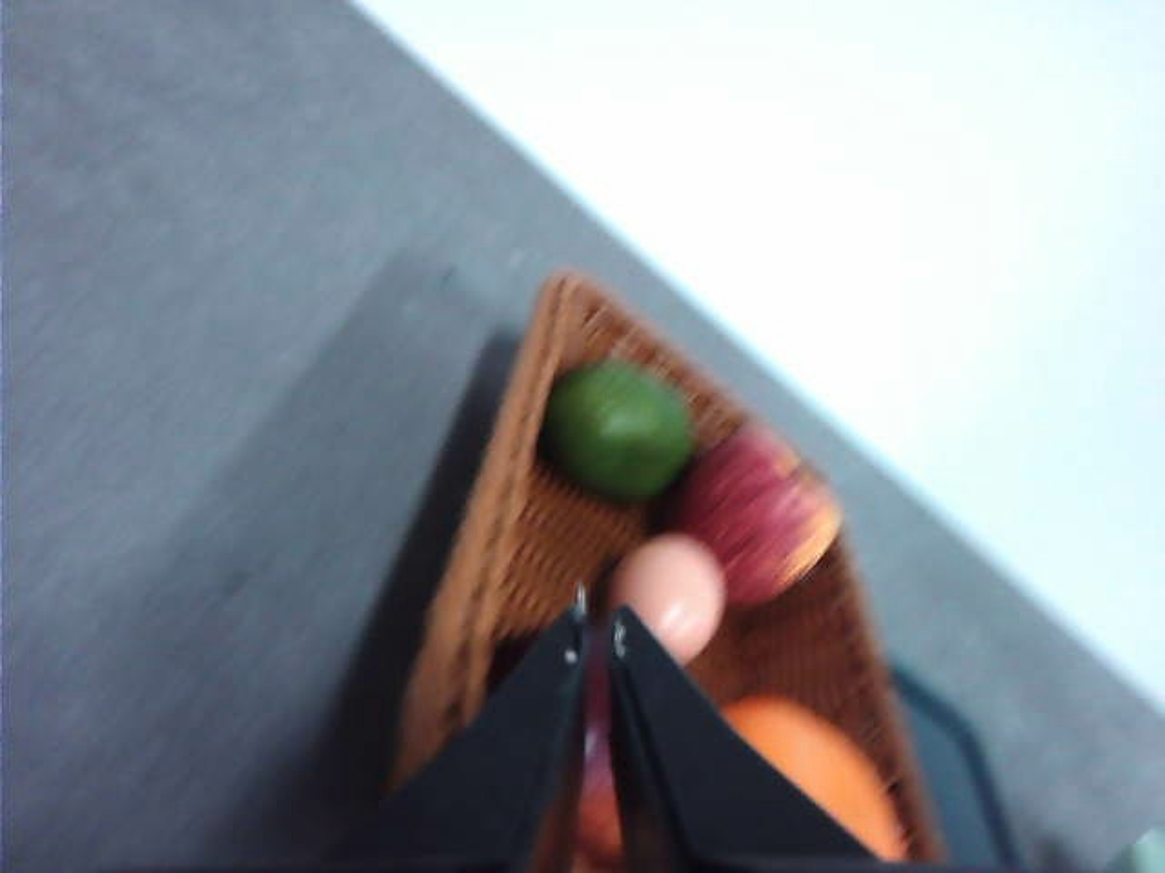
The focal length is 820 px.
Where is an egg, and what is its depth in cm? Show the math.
Pixel: (667, 597)
Edge pixels: (631, 553), (717, 627)
Size in the image = √((717 − 631)² + (627 − 553)²) = 113 px
Physical size ≈ 4.1 cm
Distance from the camera = focal length × physical size ÷ size in the image = 820 × 4.1 ÷ 113 = 29.8 cm
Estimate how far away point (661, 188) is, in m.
0.71
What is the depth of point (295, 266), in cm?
34.8
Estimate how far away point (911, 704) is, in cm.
47.5
